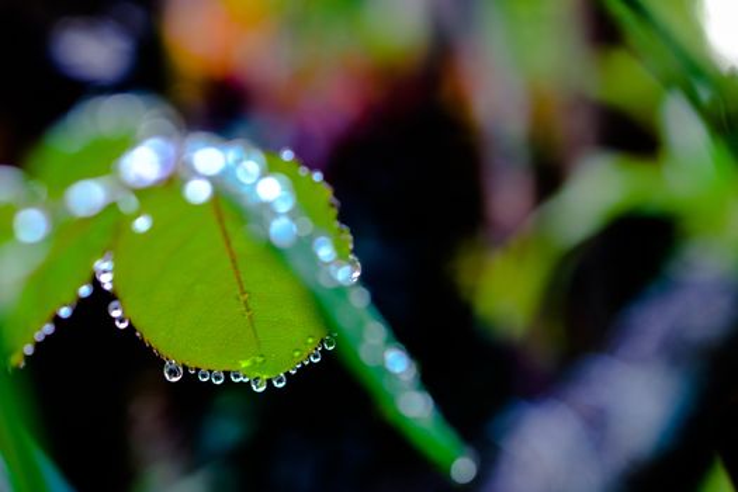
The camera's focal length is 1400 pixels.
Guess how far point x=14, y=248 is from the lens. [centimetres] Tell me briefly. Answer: 9.0 cm from the camera.
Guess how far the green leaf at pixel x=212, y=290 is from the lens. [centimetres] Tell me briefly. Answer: 10.3 cm from the camera.
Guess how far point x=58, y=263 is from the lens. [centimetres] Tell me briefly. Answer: 9.1 cm from the camera.
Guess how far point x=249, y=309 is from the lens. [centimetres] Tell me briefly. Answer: 10.2 cm from the camera.
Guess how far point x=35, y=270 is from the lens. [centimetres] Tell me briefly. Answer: 9.1 cm from the camera.
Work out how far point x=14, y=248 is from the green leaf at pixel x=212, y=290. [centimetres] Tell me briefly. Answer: Roughly 1.7 cm in a straight line.
